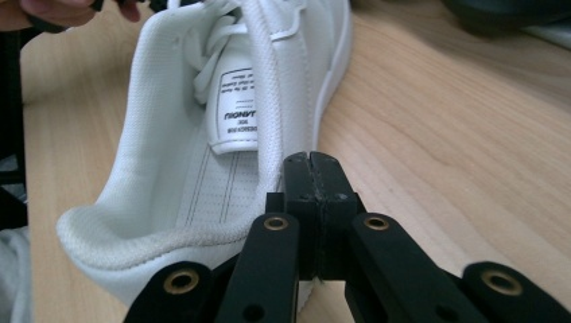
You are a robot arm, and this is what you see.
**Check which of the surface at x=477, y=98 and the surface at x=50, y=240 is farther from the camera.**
The surface at x=50, y=240

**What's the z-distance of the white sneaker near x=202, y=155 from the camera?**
Approx. 7.5 inches

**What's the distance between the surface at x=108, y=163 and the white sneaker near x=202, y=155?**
Approx. 3.8 inches

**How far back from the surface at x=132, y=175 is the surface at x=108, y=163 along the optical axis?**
Approx. 3.1 inches

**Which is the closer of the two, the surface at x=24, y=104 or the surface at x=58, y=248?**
The surface at x=58, y=248

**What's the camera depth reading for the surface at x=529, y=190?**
Approx. 5.8 inches

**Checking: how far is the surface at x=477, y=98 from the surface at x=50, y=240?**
Approx. 12.0 inches

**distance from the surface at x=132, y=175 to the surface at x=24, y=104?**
Approx. 10.4 inches

